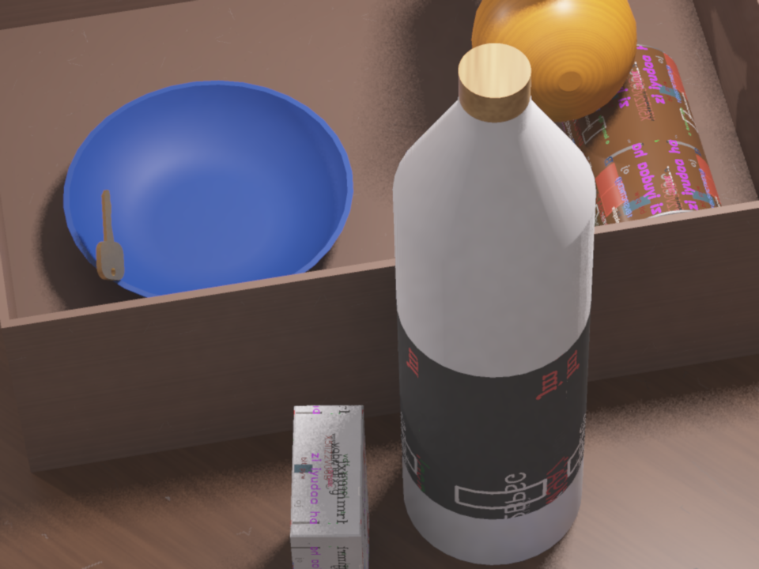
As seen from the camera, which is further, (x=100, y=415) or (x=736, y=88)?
(x=736, y=88)

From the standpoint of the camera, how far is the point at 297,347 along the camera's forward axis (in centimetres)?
151.4

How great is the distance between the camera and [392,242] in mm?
1635

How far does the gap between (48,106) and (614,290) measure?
1.167ft

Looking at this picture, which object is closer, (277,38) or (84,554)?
(84,554)

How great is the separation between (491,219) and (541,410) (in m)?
0.134

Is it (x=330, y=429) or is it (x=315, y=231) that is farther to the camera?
(x=315, y=231)

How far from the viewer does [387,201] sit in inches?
65.00

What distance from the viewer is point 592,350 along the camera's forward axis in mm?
1560

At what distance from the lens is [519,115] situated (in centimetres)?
130.1

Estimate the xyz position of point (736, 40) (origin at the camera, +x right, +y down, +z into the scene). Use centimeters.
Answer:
(18.7, -12.7, 163.7)

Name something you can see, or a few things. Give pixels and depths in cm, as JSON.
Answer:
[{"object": "bottle", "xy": [493, 318], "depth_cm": 135.8}, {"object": "bowl", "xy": [210, 187], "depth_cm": 165.5}]

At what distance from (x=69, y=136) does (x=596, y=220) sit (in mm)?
297

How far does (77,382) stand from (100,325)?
44 millimetres

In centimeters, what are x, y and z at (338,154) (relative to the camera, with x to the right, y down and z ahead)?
(-2.1, -6.8, 163.3)

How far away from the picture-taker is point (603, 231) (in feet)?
4.875

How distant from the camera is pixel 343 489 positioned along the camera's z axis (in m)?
1.425

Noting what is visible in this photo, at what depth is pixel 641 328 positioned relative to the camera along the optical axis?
1.553 meters
